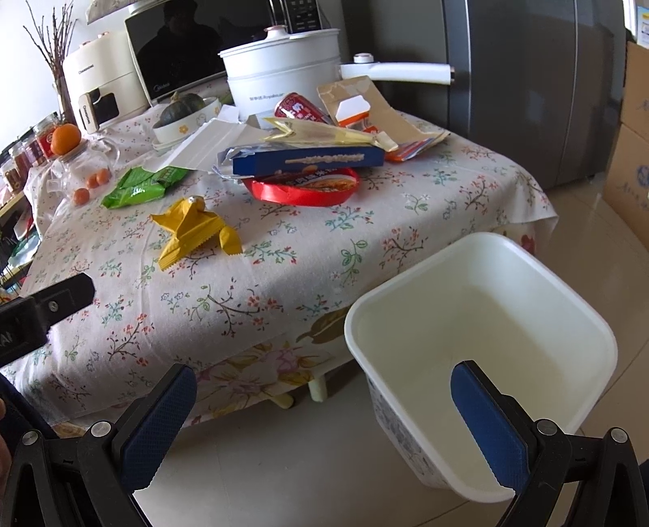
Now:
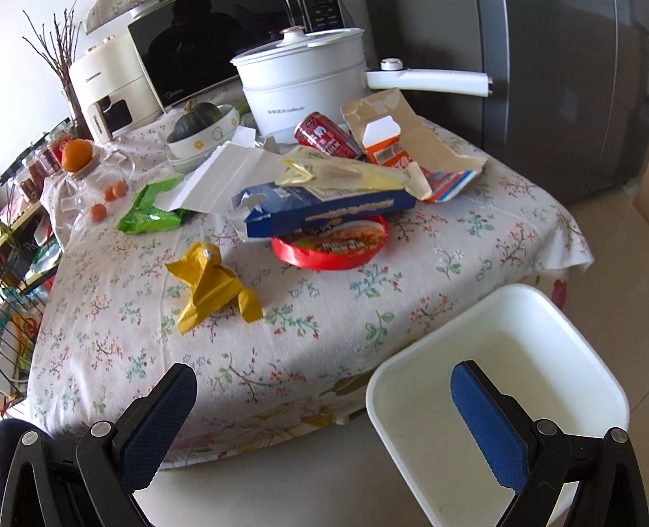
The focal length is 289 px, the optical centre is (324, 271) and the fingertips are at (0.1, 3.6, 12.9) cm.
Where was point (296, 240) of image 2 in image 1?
[276, 183]
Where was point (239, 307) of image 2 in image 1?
[220, 243]
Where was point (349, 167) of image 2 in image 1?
[324, 127]
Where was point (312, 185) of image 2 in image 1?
[291, 141]
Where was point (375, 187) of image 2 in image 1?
[347, 141]
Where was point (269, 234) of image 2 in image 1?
[252, 173]
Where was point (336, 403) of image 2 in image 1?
[313, 354]
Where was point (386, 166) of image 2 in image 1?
[357, 130]
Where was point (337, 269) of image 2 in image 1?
[313, 205]
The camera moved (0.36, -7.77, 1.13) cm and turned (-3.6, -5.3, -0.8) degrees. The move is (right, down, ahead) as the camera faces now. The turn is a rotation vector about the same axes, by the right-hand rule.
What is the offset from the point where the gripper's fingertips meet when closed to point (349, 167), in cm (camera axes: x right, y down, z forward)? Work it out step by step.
In image 1: (324, 127)
Lens distortion: too large to triangulate
Estimated depth ≈ 28.0 cm
Right of the camera ≈ 2.5 cm
Down from the camera ≈ -10.6 cm
From the fingertips = (right, down, depth) - fingertips = (2.5, -10.6, 28.0) - (0.1, 3.6, 12.9) = (2.4, -14.2, 15.1) cm
Between the fingers? no
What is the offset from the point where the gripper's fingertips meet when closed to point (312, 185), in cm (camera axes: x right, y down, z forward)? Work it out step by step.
In image 1: (291, 141)
Lens distortion: too large to triangulate
Estimated depth ≈ 27.6 cm
Right of the camera ≈ -1.2 cm
Down from the camera ≈ -8.4 cm
From the fingertips = (right, down, depth) - fingertips = (-1.2, -8.4, 27.6) - (0.1, 3.6, 12.9) = (-1.3, -12.0, 14.7) cm
Between the fingers? no
